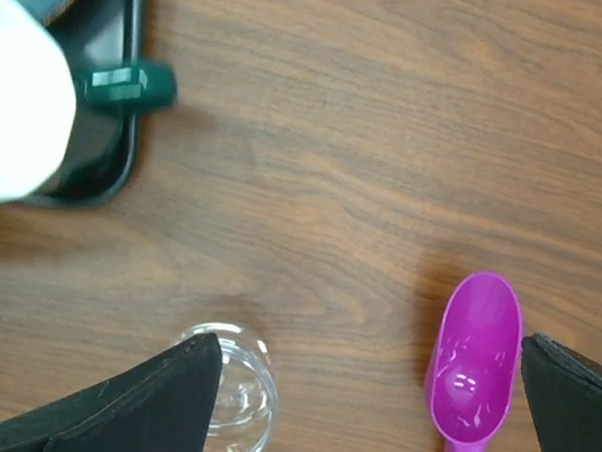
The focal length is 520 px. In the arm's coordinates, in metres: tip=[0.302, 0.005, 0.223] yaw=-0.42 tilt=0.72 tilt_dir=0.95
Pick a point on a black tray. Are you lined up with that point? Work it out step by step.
Black tray: pixel (99, 31)
Where the gripper would land if lowered vertically: (319, 252)
Error right in the image ≈ -0.127 m
Error up in the image ≈ 0.135 m
Image right, in the arm's axes = (cos(yaw), sin(yaw)) = (cos(-0.42), sin(-0.42)) = (0.913, -0.408)
Image up, in the arm's axes = (-sin(yaw), cos(yaw)) = (0.408, 0.913)
Move = error right × image right + error up × image up = -0.127 × (0.913, -0.408) + 0.135 × (0.408, 0.913) = (-0.061, 0.175) m
Target = tip + move = (0.302, 0.005) + (-0.061, 0.175) = (0.241, 0.180) m
Length of the move = √((-0.061)² + 0.175²) = 0.185 m
Lined up (within 0.02 m)? 0.185 ≥ 0.02, so no
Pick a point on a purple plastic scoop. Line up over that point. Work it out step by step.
Purple plastic scoop: pixel (476, 351)
Where the gripper would land if lowered vertically: (319, 252)
Error right in the image ≈ 0.106 m
Error up in the image ≈ -0.069 m
Image right, in the arm's axes = (cos(yaw), sin(yaw)) = (cos(-0.42), sin(-0.42)) = (0.913, -0.408)
Image up, in the arm's axes = (-sin(yaw), cos(yaw)) = (0.408, 0.913)
Move = error right × image right + error up × image up = 0.106 × (0.913, -0.408) + (-0.069) × (0.408, 0.913) = (0.069, -0.106) m
Target = tip + move = (0.302, 0.005) + (0.069, -0.106) = (0.371, -0.101) m
Length of the move = √(0.069² + (-0.106)²) = 0.126 m
Already lined up (within 0.02 m)? 0.126 ≥ 0.02, so no
